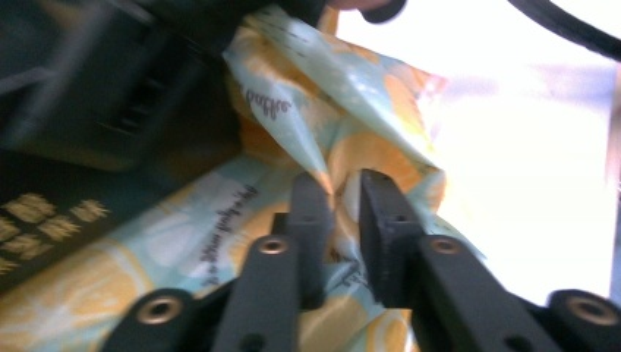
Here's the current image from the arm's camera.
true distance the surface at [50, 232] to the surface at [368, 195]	3.9 in
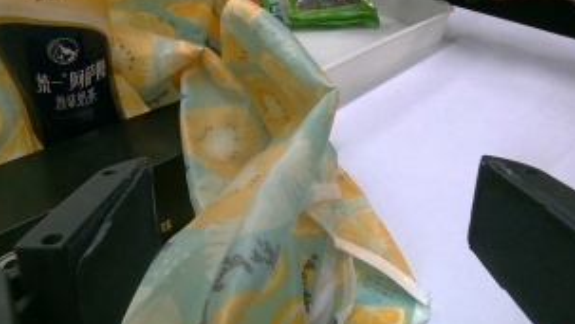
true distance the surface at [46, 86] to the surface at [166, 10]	3.0 in
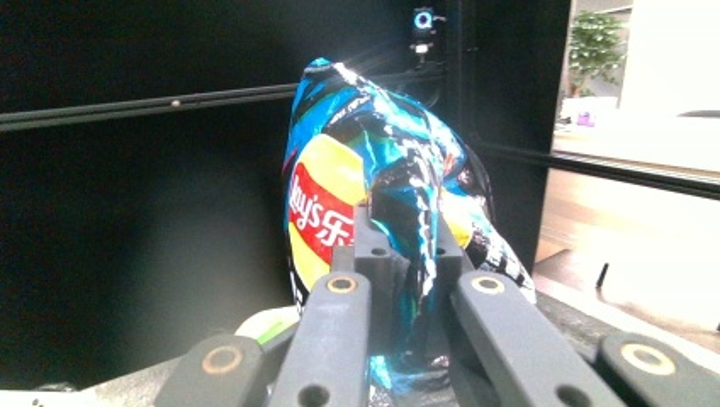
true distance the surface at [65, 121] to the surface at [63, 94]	2.9 in
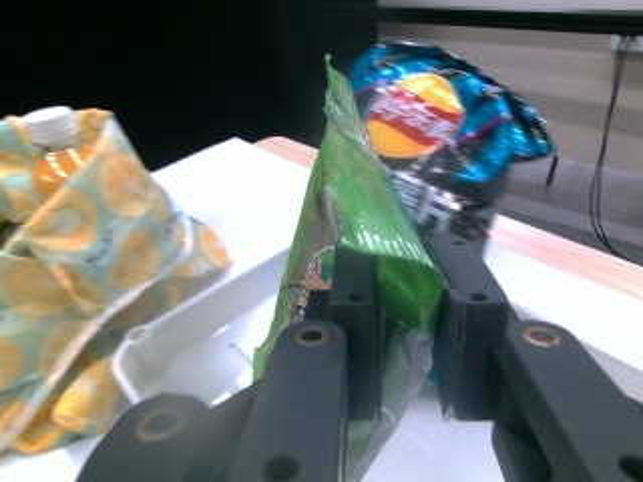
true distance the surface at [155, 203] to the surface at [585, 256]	14.7 in
